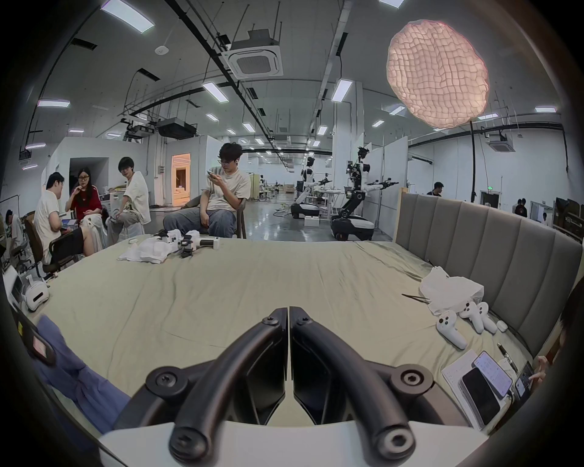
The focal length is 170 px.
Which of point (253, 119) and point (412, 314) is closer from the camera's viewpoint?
point (412, 314)

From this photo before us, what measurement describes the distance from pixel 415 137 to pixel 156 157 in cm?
1149.8

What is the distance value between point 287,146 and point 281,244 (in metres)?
7.567

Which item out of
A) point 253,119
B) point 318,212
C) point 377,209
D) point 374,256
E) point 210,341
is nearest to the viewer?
point 210,341

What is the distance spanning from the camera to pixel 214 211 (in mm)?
1411

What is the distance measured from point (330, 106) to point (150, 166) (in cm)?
775.4

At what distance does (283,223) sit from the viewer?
3.916 metres

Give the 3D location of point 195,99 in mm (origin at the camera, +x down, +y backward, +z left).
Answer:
(-5352, -4762, 3848)

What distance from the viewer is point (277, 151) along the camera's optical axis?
711.9 cm

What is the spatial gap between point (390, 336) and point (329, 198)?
12.853 ft

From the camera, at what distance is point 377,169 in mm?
3253

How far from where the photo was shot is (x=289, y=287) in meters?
0.574

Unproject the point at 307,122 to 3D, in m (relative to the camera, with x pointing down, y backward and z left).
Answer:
(-5.072, -6.842, -0.697)

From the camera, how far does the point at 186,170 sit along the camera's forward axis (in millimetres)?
6325

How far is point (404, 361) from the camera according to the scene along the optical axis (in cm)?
26.1

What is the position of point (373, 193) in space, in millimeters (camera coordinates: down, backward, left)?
(-921, -3559, -1832)

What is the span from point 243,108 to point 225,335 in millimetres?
7791

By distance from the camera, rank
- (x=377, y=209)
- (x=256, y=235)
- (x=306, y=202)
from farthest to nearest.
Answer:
(x=306, y=202) > (x=377, y=209) > (x=256, y=235)

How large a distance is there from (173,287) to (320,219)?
3.677 meters

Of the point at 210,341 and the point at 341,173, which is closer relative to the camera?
the point at 210,341

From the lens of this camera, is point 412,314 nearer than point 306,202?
Yes

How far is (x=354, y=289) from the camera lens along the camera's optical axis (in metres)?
0.559

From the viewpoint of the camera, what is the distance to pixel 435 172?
5.612 metres
